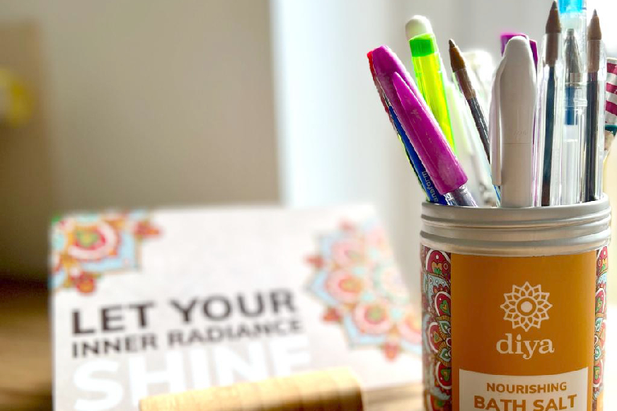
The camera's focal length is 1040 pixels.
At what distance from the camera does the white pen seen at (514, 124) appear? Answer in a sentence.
The z-distance from the camera to the white pen seen at (514, 124) is 16 inches.
